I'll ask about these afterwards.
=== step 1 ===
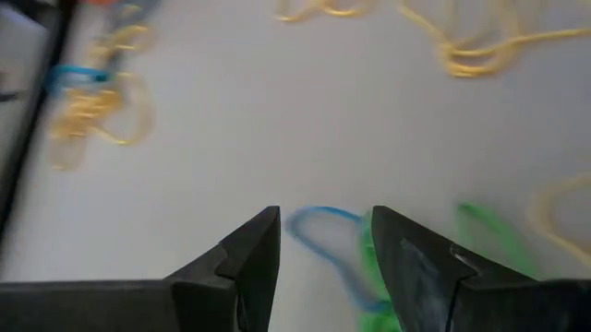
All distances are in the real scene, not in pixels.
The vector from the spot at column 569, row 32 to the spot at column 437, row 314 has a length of 8 inches.
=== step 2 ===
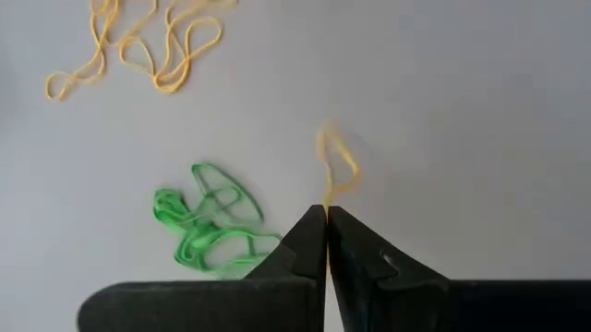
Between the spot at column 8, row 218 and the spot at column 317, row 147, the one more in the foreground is the spot at column 317, row 147.
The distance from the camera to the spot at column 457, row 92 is 9 inches.
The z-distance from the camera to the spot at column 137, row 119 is 11 inches.
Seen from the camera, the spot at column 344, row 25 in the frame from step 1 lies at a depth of 9 inches.
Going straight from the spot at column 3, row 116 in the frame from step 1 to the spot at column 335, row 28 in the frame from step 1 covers 14 inches.
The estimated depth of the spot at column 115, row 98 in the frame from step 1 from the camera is 11 inches.
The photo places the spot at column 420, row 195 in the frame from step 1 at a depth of 7 inches.
